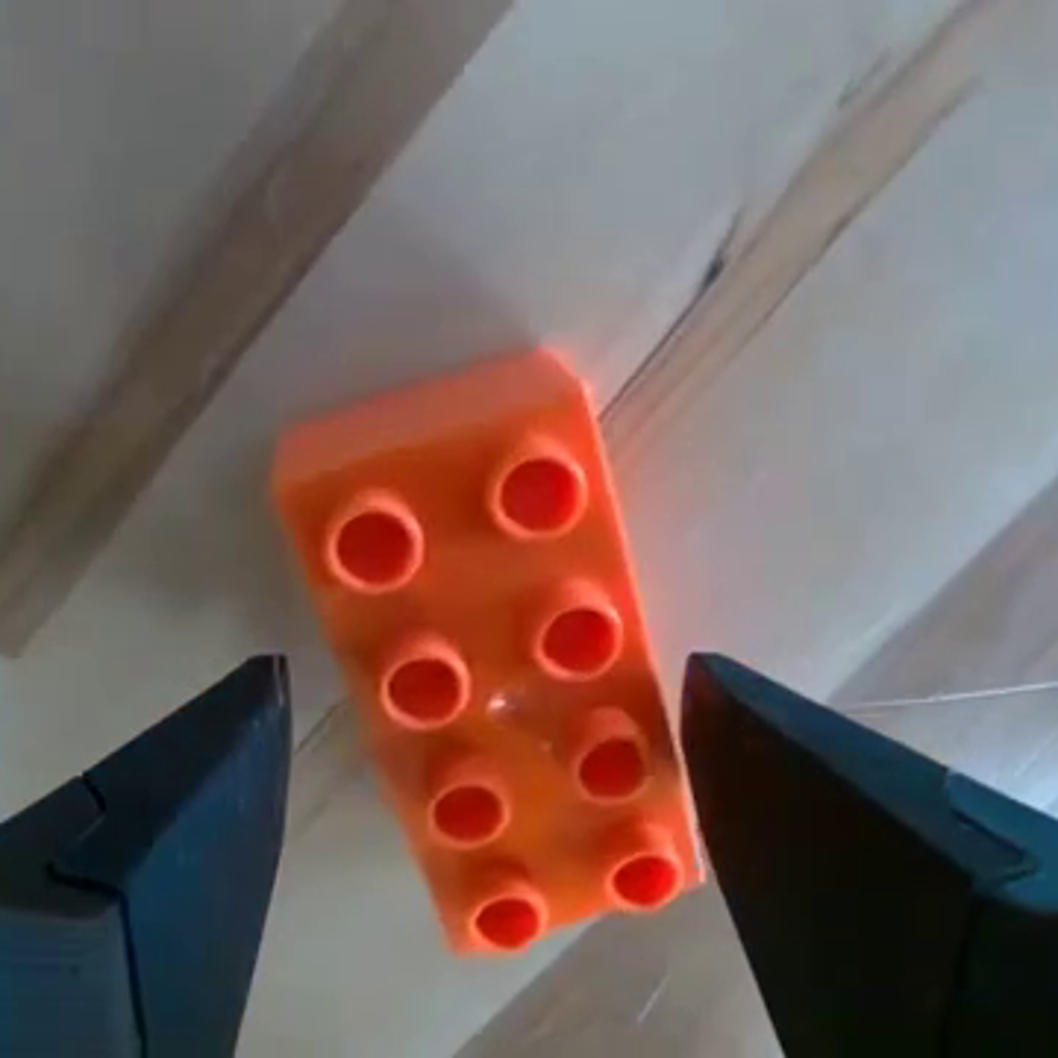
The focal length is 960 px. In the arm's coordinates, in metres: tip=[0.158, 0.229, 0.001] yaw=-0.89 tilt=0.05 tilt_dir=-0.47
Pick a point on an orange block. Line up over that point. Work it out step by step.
Orange block: at (495, 692)
Spot straight below the gripper: (500, 692)
Error right in the image: about -0.002 m
Error up in the image: about 0.004 m
Image right, in the arm's axes = (cos(yaw), sin(yaw)) = (cos(-0.89), sin(-0.89)) = (0.629, -0.777)
Image up, in the arm's axes = (-sin(yaw), cos(yaw)) = (0.777, 0.629)
Move = error right * image right + error up * image up = -0.002 * (0.629, -0.777) + 0.004 * (0.777, 0.629) = (0.002, 0.004) m
Goal = tip + move = (0.158, 0.229) + (0.002, 0.004) = (0.160, 0.233) m
Distance to move = sqrt(0.002^2 + 0.004^2) = 0.004 m
Already lined up (within 0.02 m)? 0.004 < 0.02, so yes
